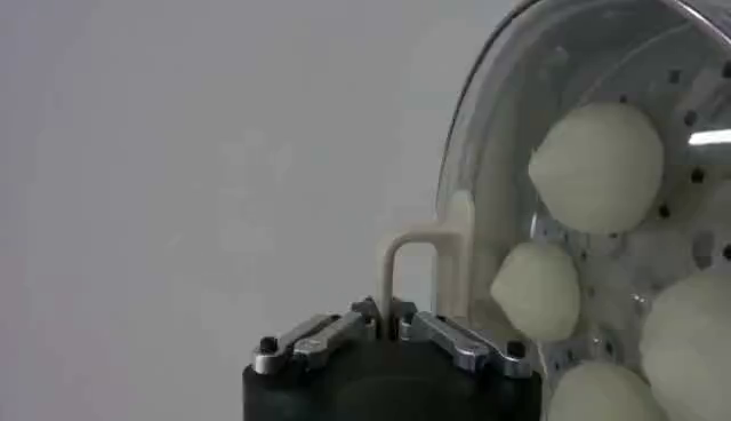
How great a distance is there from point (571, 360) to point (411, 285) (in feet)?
0.922

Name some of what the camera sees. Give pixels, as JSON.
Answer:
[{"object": "round glass lid", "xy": [503, 104]}]

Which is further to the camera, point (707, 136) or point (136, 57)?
point (136, 57)

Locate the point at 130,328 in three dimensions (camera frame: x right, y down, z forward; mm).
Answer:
(-326, 165, 525)

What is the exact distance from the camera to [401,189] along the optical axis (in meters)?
0.517

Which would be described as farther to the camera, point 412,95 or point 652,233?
point 412,95

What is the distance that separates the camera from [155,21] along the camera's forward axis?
463 mm

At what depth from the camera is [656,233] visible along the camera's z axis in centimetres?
19.3

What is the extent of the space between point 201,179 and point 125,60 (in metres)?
0.173

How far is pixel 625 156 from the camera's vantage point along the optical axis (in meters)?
0.191

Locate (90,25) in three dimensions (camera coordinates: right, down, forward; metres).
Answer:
(-0.338, -0.230, 0.465)

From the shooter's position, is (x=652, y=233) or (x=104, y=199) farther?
(x=104, y=199)

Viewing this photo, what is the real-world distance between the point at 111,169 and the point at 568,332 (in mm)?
546

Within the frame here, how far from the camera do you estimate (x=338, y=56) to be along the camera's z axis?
0.485 m

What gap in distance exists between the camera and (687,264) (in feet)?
0.578

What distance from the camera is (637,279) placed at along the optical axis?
20.7cm

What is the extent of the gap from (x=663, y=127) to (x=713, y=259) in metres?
0.067

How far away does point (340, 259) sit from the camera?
0.526m
